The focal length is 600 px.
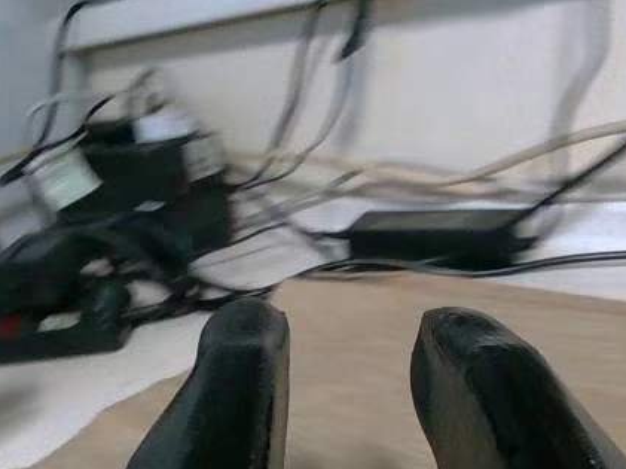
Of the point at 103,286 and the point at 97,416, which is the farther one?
the point at 103,286

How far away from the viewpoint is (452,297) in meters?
0.36

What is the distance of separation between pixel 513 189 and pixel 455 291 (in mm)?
112

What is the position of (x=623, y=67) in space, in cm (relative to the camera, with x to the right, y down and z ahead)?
(19.8, -10.6, 39.0)

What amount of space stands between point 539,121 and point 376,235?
0.14m

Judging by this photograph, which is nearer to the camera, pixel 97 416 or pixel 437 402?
pixel 437 402

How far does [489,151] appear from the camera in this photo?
0.46 meters

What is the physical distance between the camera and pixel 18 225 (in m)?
0.58

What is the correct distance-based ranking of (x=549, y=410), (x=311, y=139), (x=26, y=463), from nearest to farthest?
(x=549, y=410) → (x=26, y=463) → (x=311, y=139)

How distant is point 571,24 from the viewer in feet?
1.31

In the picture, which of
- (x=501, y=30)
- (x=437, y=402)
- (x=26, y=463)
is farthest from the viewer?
(x=501, y=30)

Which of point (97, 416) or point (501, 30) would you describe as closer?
point (97, 416)

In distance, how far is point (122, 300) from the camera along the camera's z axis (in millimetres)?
396

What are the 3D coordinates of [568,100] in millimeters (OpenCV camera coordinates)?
(174, -90, 415)

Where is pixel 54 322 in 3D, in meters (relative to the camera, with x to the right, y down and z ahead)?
(-0.167, 0.057, 0.380)

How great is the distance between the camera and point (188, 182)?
506 mm

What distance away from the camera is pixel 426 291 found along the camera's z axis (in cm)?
37.1

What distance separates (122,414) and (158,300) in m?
0.13

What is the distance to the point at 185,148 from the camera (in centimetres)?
50.6

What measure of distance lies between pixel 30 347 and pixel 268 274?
0.556ft

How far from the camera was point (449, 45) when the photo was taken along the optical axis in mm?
447

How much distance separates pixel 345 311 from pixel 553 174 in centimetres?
18.6
